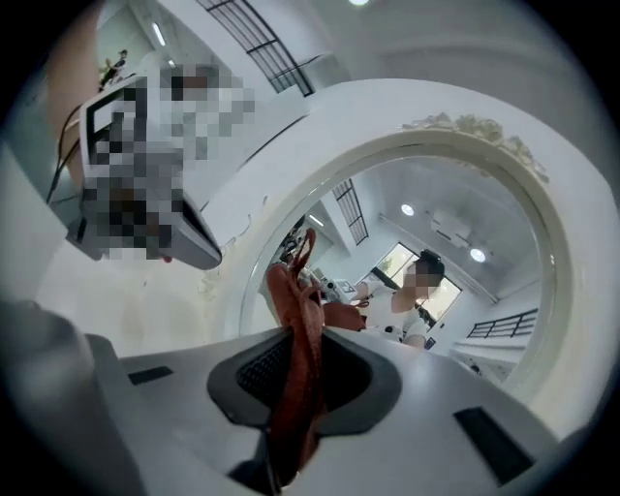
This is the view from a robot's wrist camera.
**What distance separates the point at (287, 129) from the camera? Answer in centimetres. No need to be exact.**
89 centimetres

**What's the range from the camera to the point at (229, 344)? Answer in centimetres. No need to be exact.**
6 centimetres

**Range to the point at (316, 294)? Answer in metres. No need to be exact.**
0.11 metres

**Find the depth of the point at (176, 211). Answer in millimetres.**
107 millimetres

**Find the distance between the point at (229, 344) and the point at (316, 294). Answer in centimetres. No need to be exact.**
7 centimetres

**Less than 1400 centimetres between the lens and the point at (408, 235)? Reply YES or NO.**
YES

